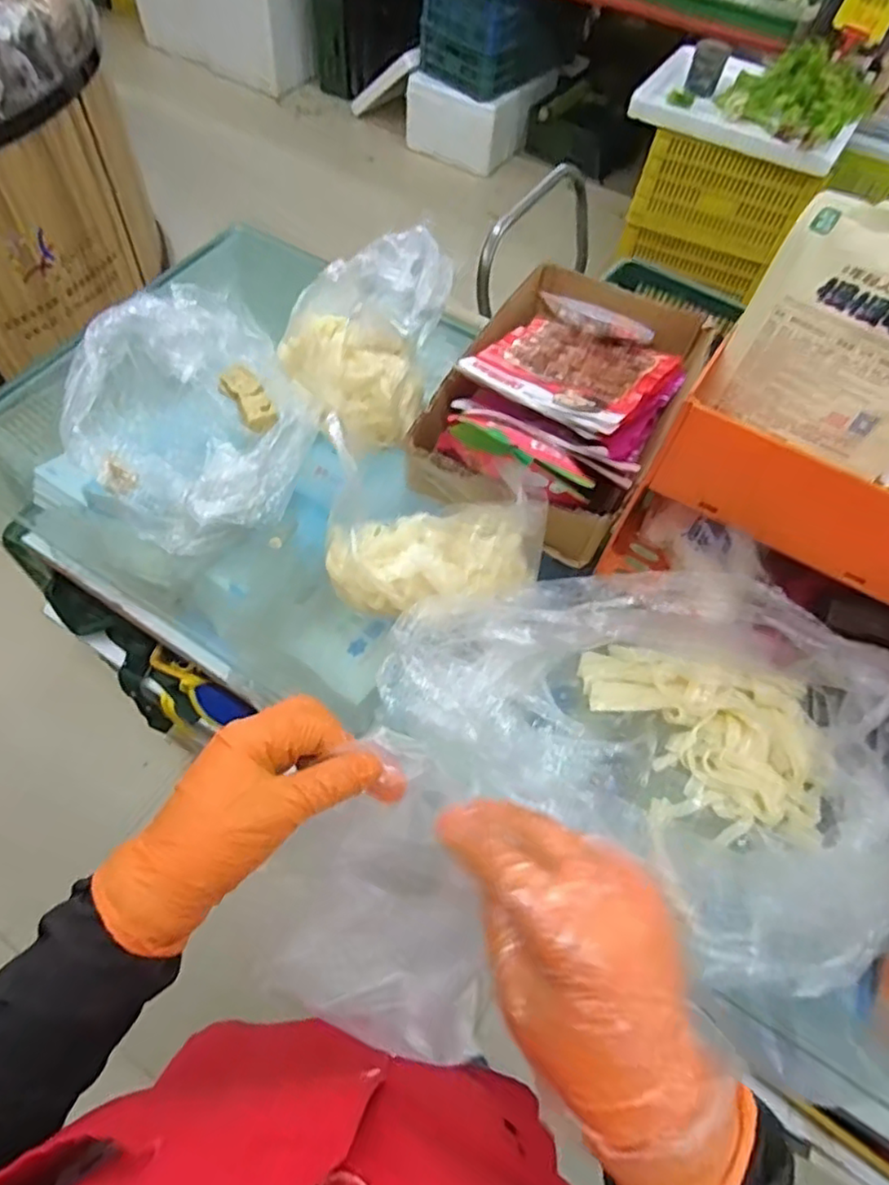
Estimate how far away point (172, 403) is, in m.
0.625
